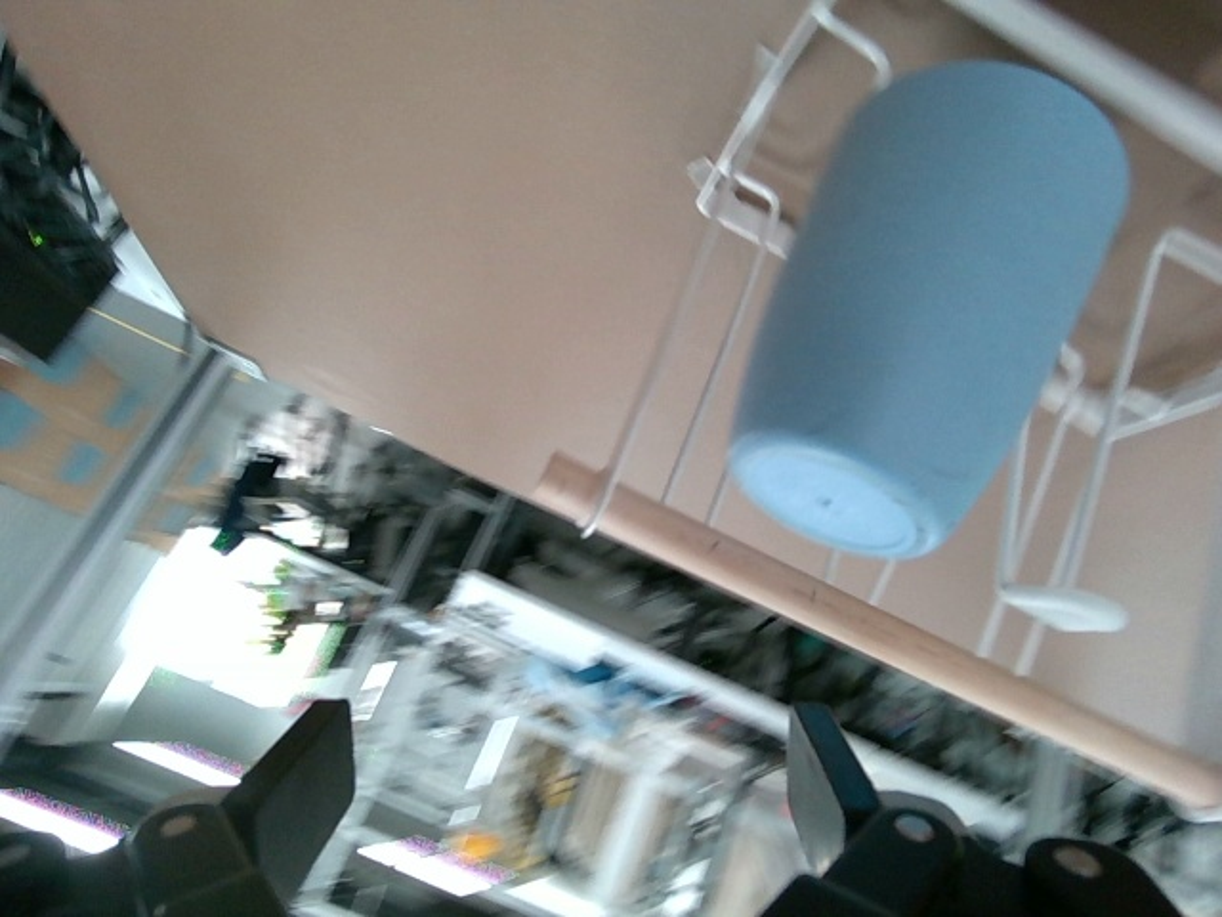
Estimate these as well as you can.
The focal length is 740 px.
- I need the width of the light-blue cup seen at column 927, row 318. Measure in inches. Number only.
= 2.6
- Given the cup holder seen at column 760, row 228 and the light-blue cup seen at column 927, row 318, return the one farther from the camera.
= cup holder
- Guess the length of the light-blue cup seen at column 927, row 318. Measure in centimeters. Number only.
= 12.0
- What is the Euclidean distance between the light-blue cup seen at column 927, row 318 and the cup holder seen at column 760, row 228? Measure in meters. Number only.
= 0.187
